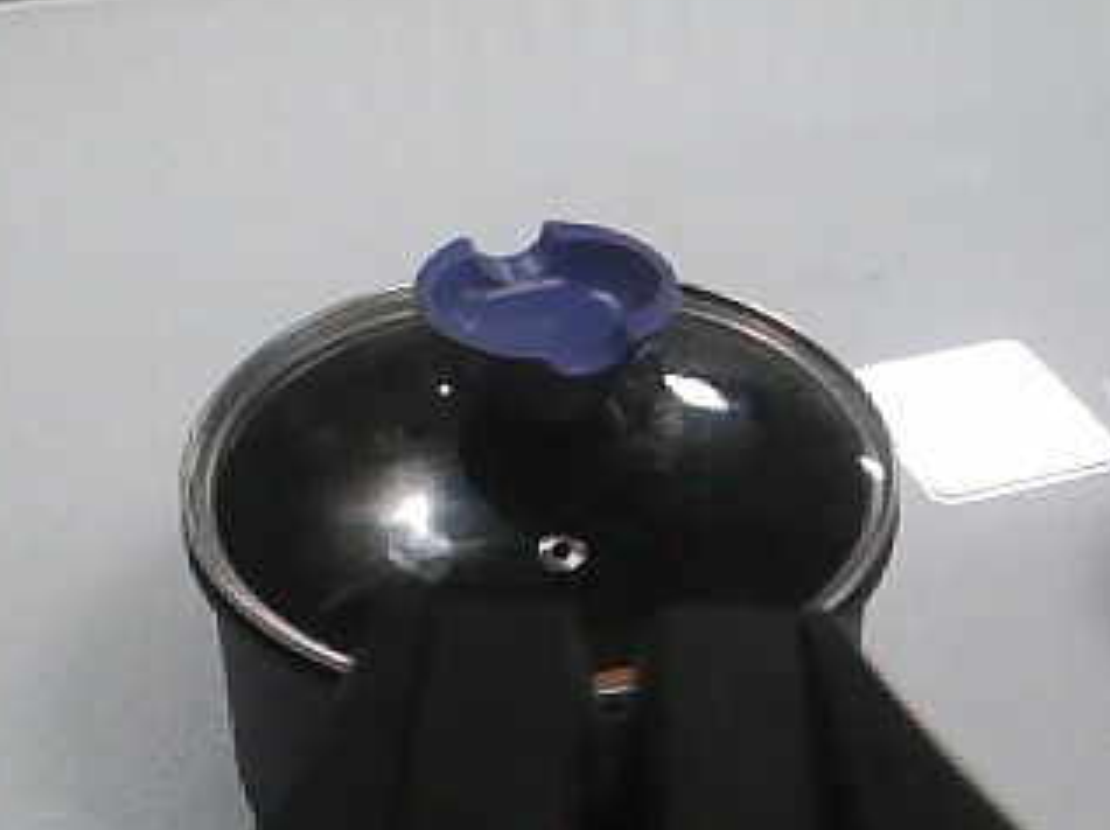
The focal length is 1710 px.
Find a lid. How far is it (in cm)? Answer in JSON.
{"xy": [351, 471], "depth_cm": 41.0}
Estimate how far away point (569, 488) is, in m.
0.389
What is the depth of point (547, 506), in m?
0.385
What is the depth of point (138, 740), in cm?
45.3
